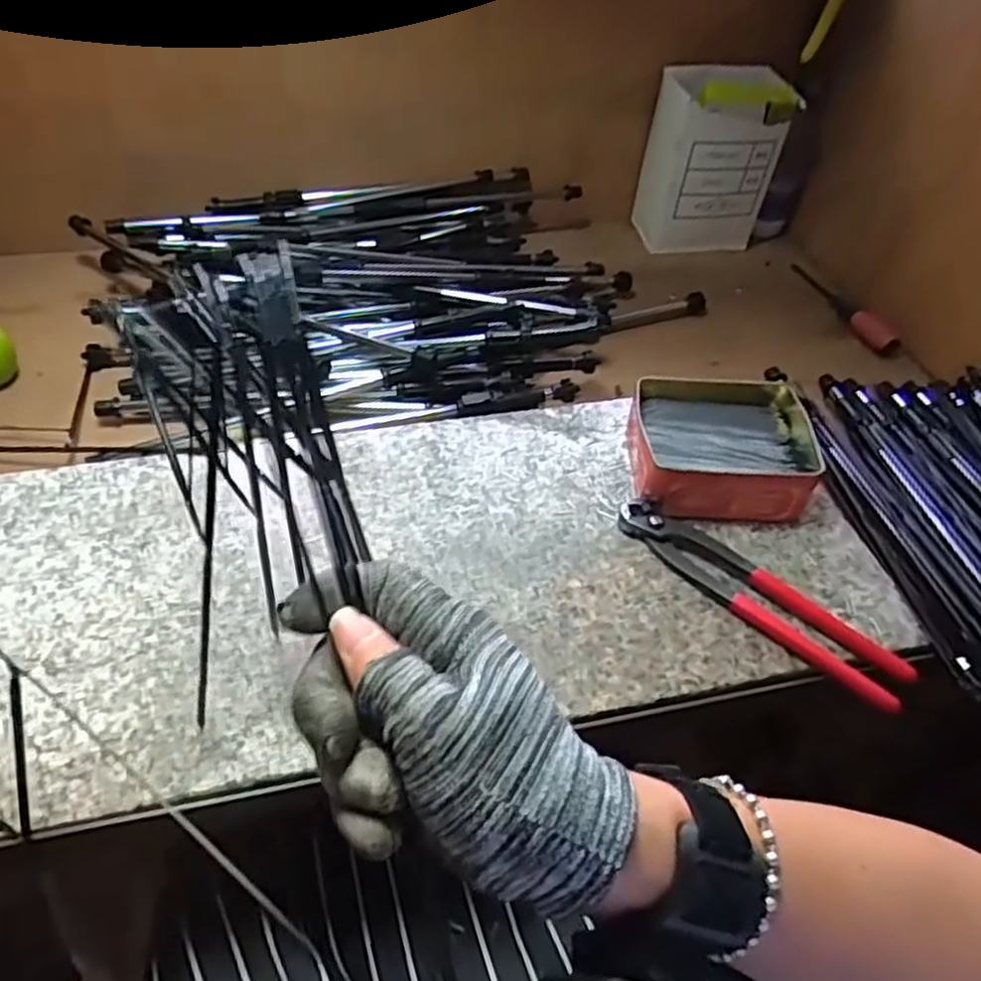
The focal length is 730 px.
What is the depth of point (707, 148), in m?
0.729
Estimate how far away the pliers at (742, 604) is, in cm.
46.7
